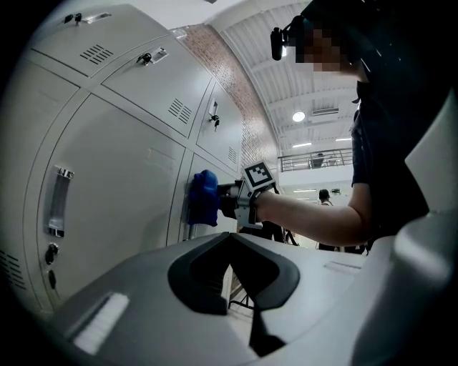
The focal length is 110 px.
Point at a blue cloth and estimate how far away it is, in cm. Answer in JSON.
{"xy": [204, 197], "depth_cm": 25.5}
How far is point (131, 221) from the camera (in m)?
0.15
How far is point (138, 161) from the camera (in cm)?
17.4
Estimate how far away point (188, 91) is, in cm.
28.7
